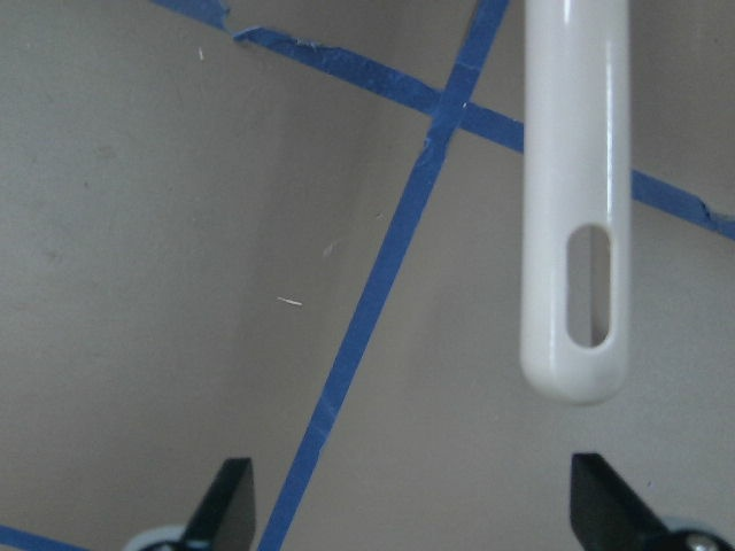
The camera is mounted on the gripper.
Which one is less deep in the scene, pixel x=238, y=518 or pixel x=380, y=312?
Answer: pixel x=238, y=518
Which has the larger depth value, pixel x=232, y=532 or pixel x=2, y=79?
Answer: pixel x=2, y=79
From where this photo was taken, how far away is pixel x=681, y=289 (mm)? Number only.
Answer: 212
Do you think pixel x=86, y=162 or pixel x=618, y=434 is closer to the camera?
Answer: pixel x=86, y=162
Q: distance between pixel x=380, y=312 and pixel x=2, y=79 (mm)? Number only.
Answer: 159
